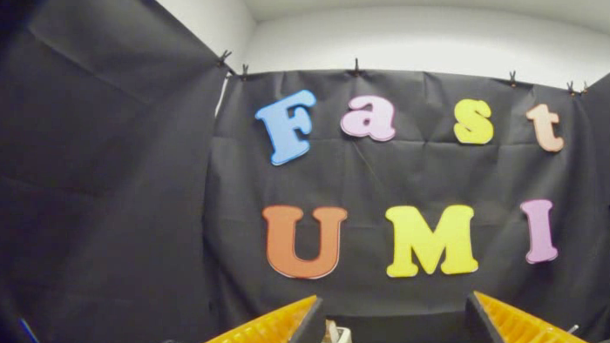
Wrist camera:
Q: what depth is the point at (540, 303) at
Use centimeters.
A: 72.2 cm
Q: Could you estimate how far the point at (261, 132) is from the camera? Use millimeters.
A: 1262 mm
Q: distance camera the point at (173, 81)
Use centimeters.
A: 105.1 cm
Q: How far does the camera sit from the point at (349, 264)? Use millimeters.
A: 950 mm
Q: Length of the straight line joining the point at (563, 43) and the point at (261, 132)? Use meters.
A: 2.506 m
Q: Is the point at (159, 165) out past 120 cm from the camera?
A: No
